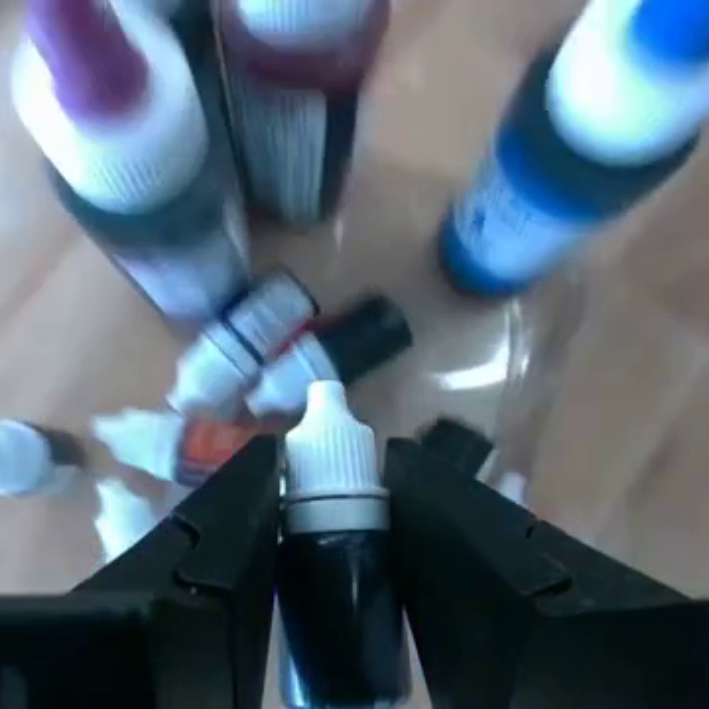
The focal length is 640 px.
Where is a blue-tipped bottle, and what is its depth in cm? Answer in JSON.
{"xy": [654, 60], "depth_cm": 9.6}
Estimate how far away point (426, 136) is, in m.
0.21
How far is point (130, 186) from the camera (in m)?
0.11
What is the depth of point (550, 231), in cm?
13.5
